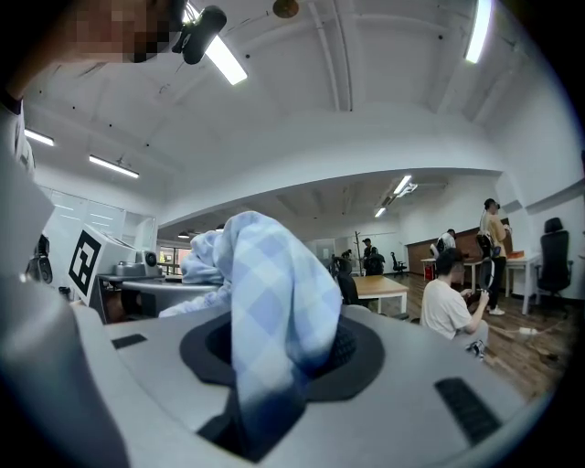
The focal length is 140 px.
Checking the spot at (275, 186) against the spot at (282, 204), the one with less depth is the spot at (275, 186).
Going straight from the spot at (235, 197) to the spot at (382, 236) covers 6.03 m.
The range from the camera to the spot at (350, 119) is 1.58 m.
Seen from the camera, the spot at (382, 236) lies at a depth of 5.33 m.
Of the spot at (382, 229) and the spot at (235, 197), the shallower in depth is the spot at (235, 197).
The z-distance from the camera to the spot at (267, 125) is 2.10 m.
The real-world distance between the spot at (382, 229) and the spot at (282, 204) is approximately 4.49 m.
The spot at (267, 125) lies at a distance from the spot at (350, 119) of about 1.40 m.
